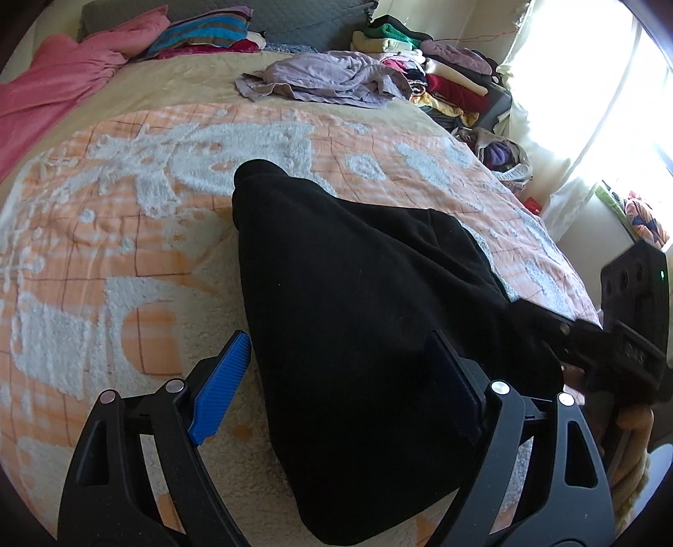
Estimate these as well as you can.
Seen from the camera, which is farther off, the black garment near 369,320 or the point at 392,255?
The point at 392,255
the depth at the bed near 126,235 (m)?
0.171m
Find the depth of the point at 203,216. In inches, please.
8.2in
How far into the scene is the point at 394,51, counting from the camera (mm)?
1092mm
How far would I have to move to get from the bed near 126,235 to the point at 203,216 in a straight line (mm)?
77mm
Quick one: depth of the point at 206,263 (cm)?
18.1cm
